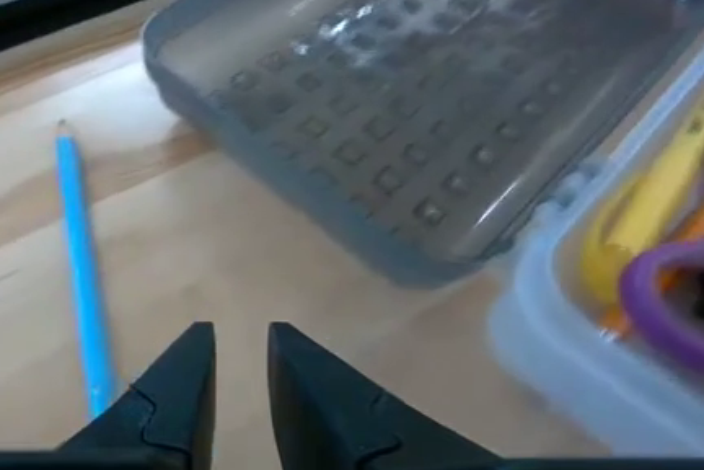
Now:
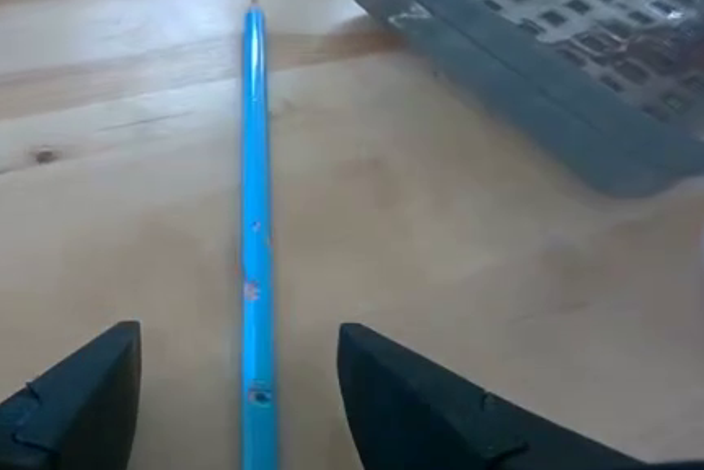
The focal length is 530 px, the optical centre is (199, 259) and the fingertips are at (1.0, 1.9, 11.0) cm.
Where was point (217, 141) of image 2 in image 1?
[43, 298]
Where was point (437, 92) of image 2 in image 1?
[258, 191]
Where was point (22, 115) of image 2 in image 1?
out of view
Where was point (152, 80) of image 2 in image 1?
out of view
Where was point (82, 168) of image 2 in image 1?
out of view
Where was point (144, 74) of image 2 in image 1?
out of view
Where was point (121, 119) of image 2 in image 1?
out of view
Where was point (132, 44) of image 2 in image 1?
out of view
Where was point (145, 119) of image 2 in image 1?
out of view
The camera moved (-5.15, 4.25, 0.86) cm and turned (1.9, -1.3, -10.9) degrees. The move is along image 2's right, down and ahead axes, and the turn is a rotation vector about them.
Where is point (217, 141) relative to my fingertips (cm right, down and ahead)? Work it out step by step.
Match in image 1: (43, 298)
Lens distortion: small
Corrected for the turn = (43, 298) rotated by (-1.9, 1.3, 10.9) degrees = (49, 286)
Shift in x = 49 - 217 = -168 px
Pixels from centre = 49 - 199 = -150 px
Depth = (focal length * move right - pixels from centre * move ahead) / shift = (530 * (-5.15) - (-150) * 0.86) / (-168) = (-2729.5 - (-129)) / (-168) = -2600.5 / (-168) = 15.5 cm
Right of the camera = (x - centre x) * depth / focal length = (217 - 199) * 15.5 / 530 = 0.5 cm
Down from the camera = (y - centre y) * depth / focal length = (141 - 259) * 15.5 / 530 = -3.5 cm
From the fingertips = (right, down, depth) - fingertips = (0.5, -3.5, 15.5) - (1.0, 1.9, 11.0) = (-0.5, -5.4, 4.5) cm
Would the fingertips close on that exact spot? no
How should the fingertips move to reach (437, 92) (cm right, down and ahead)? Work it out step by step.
Match in image 1: (258, 191)
Lens distortion: small
Corrected for the turn = (258, 191) rotated by (-1.9, 1.3, 10.9) degrees = (280, 222)
Shift in x = 280 - 437 = -157 px
Pixels from centre = 280 - 199 = 81 px
Depth = (focal length * move right - pixels from centre * move ahead) / shift = (530 * (-5.15) - 81 * 0.86) / (-157) = (-2729.5 - 69.66) / (-157) = -2799.16 / (-157) = 17.8 cm
Right of the camera = (x - centre x) * depth / focal length = (437 - 199) * 17.8 / 530 = 8.0 cm
Down from the camera = (y - centre y) * depth / focal length = (92 - 259) * 17.8 / 530 = -5.6 cm
From the fingertips = (right, down, depth) - fingertips = (8.0, -5.6, 17.8) - (1.0, 1.9, 11.0) = (7.0, -7.5, 6.8) cm
Would the fingertips close on that exact spot? no
